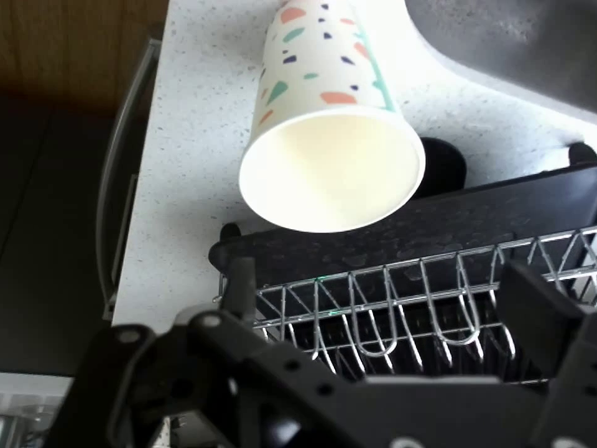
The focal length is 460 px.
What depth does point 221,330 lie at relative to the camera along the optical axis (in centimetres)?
11.1

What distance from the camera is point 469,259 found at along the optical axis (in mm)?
338

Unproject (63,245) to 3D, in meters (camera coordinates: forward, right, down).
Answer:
(1.066, -0.554, 0.051)

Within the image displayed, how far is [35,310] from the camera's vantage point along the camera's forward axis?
96.2 cm

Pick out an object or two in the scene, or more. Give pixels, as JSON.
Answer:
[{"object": "wire dish rack", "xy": [423, 280]}]

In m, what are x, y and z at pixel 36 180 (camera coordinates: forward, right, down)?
(1.135, -0.658, -0.109)

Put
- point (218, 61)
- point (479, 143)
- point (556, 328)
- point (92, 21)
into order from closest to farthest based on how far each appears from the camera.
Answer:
point (556, 328), point (218, 61), point (479, 143), point (92, 21)

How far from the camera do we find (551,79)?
14.55 inches

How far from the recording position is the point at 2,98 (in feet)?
4.092

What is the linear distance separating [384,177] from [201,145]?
0.566 feet

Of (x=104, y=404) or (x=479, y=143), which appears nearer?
(x=104, y=404)

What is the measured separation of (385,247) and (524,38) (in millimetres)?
216

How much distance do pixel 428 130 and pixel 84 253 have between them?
95.7 cm

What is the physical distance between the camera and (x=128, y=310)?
593 mm

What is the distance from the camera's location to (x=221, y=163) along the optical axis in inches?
14.42

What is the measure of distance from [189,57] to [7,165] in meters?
1.076

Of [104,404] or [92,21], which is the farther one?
[92,21]

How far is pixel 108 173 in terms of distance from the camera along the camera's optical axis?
48.5 cm
